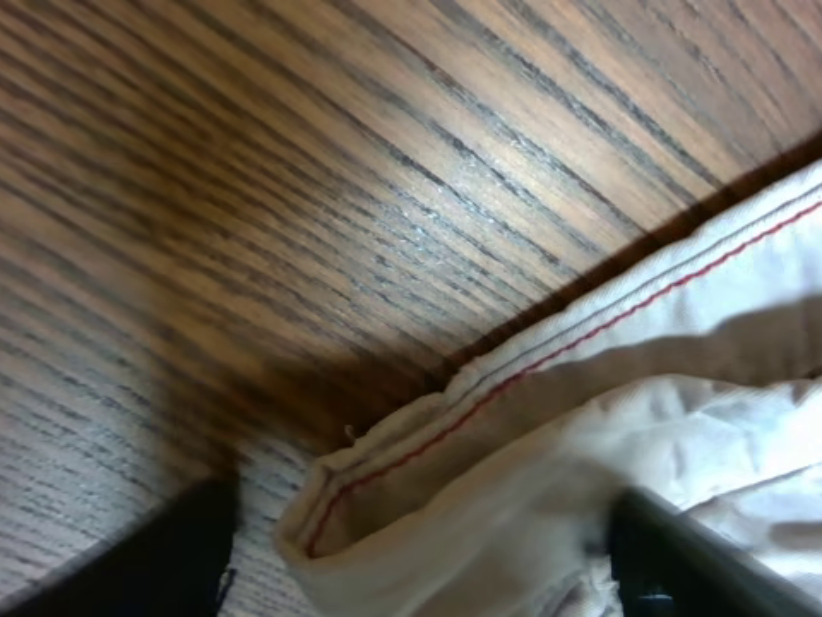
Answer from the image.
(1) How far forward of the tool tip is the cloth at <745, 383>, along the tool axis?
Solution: 1.2 cm
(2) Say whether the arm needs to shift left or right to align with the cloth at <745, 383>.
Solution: right
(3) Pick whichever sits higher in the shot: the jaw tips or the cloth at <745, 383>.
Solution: the cloth at <745, 383>
